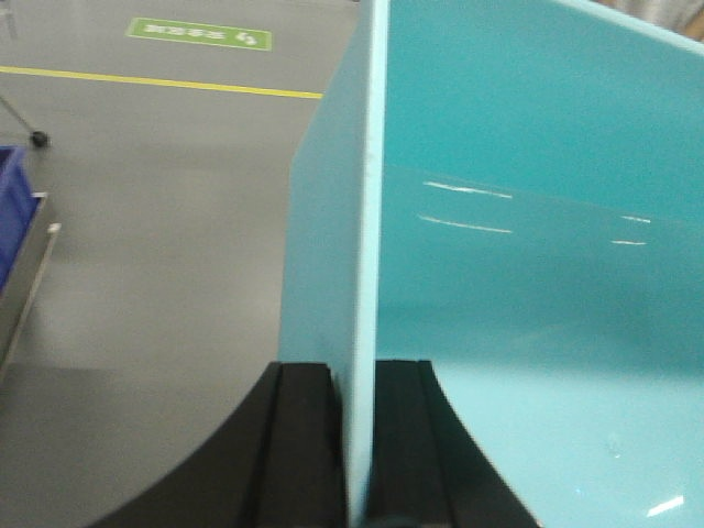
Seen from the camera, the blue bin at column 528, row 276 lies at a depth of 26.1 cm.
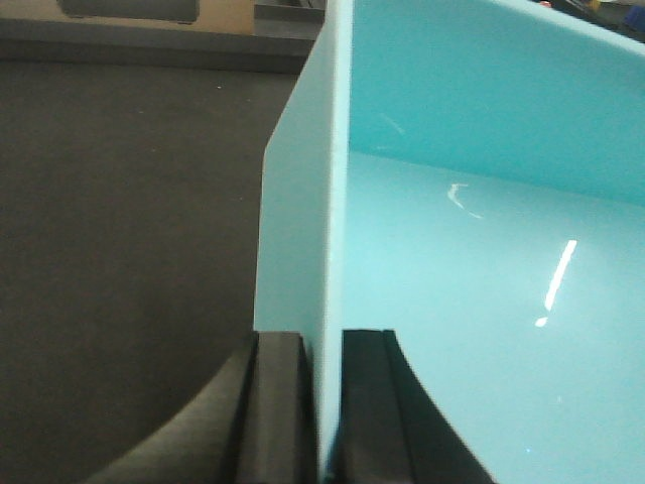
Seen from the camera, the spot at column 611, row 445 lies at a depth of 22.8 cm.
